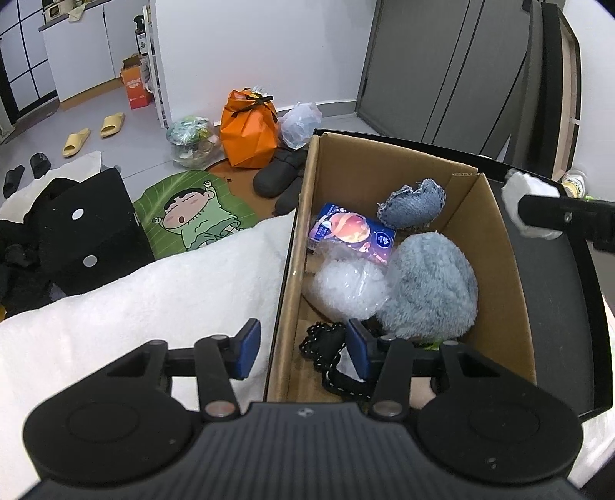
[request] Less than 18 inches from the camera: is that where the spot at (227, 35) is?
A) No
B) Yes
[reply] A) No
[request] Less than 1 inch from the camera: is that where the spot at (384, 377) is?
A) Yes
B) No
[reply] B) No
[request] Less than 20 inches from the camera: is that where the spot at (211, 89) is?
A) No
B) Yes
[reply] A) No
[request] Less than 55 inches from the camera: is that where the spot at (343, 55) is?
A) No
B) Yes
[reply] B) Yes
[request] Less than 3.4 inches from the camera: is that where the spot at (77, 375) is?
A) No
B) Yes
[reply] A) No
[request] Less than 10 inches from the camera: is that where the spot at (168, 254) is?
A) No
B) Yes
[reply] A) No
